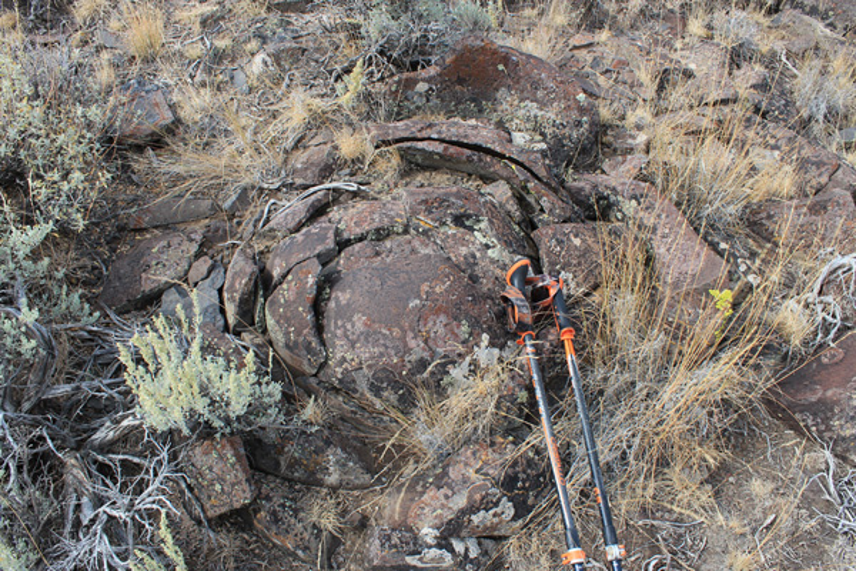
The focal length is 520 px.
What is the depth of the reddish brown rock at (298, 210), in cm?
303.9
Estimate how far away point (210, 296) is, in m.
2.83
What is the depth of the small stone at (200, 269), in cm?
296.7
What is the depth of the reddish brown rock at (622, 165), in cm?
367.6
